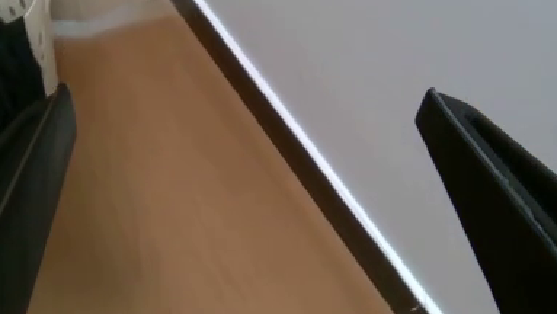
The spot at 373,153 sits 65.6 cm from the camera.
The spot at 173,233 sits 78.1 cm from the camera.
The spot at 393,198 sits 66.1 cm from the camera.
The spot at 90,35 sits 96.7 cm from the camera.
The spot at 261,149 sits 89.0 cm from the camera.
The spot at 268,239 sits 80.5 cm from the camera.
